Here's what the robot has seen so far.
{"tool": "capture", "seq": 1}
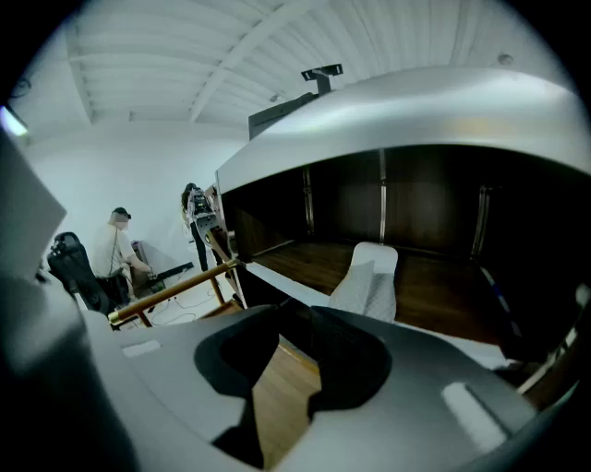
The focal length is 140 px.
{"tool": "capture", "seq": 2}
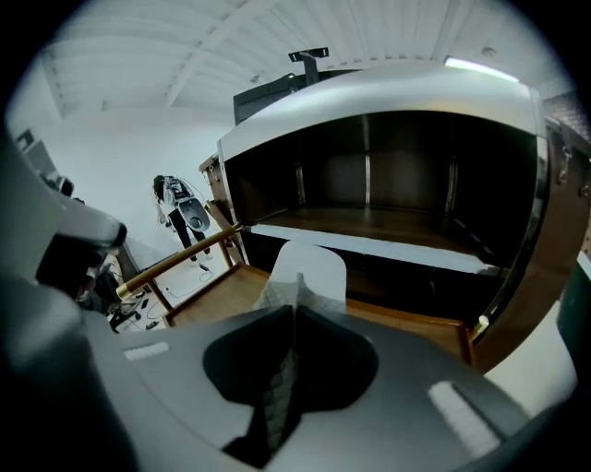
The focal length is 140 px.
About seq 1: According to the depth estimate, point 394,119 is 84 mm from the camera.
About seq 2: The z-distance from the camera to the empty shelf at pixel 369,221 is 380 mm.
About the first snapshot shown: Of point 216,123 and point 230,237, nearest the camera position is point 230,237.
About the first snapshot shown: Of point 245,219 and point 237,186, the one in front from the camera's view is point 237,186.
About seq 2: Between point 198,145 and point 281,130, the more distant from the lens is point 198,145.
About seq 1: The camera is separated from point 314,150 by 147 mm.
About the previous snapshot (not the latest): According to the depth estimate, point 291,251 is 508 mm from the camera.
